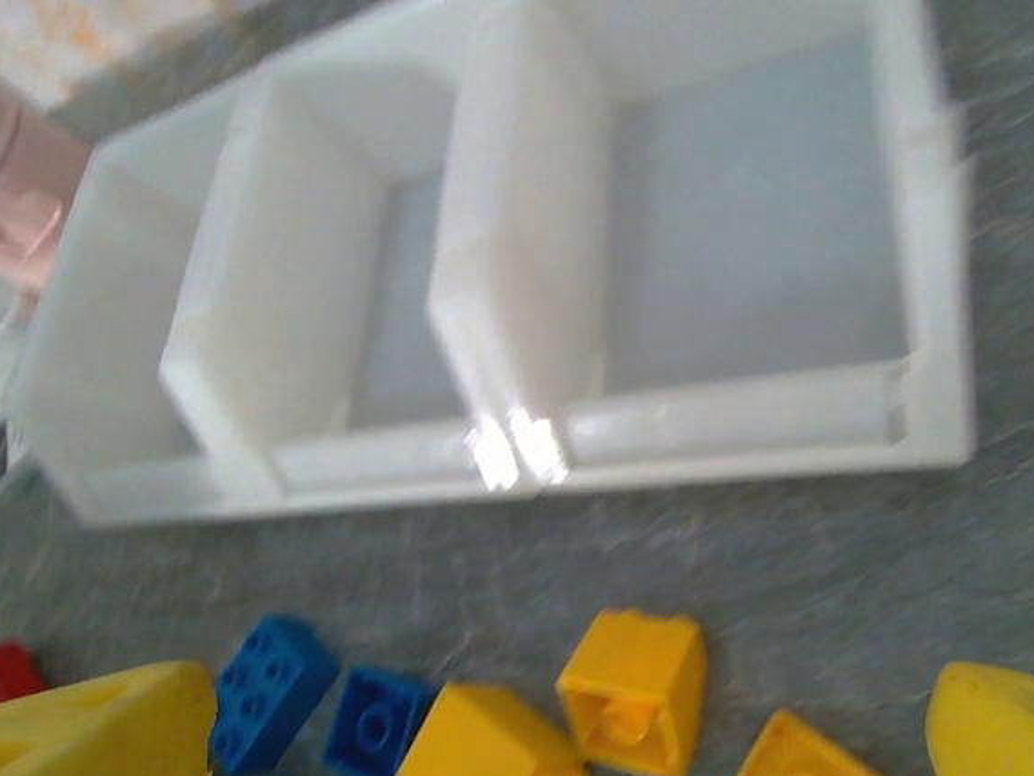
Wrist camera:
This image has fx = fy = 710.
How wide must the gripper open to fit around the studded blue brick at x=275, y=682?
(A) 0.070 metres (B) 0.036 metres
B
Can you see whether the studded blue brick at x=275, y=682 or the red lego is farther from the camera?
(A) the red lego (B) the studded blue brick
A
